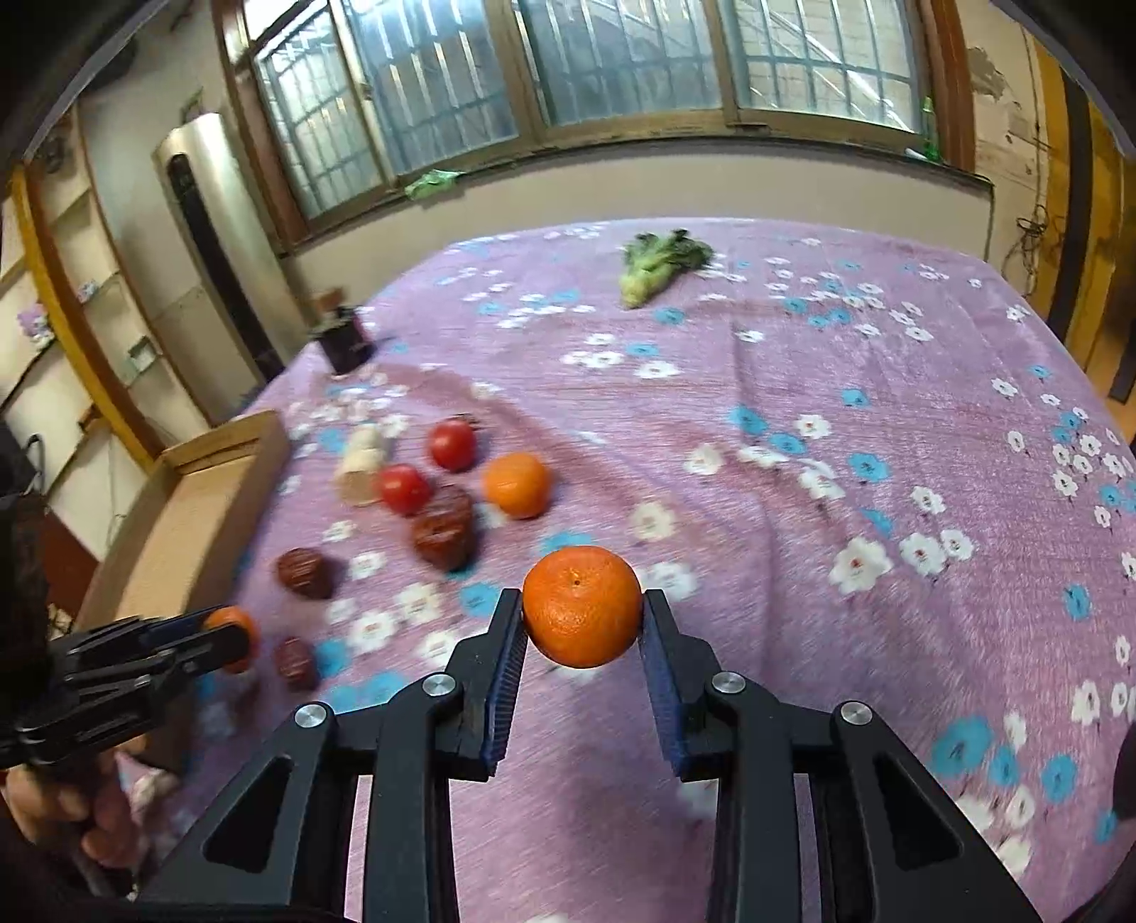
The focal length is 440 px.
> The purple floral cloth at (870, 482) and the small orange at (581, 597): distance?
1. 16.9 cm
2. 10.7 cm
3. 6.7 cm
1
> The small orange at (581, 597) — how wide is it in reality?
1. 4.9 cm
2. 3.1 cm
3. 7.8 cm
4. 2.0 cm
2
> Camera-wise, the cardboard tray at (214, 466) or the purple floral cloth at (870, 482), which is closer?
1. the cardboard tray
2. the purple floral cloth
2
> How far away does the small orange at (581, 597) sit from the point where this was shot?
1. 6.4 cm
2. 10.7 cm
2
